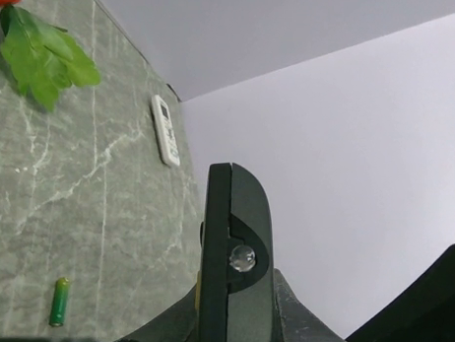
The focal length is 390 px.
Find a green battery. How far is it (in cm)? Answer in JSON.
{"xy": [62, 286], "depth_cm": 34.2}
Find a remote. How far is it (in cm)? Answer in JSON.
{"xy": [169, 153], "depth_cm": 69.3}
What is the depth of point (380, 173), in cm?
85.0
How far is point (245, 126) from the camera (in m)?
0.917
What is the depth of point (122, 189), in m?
0.520
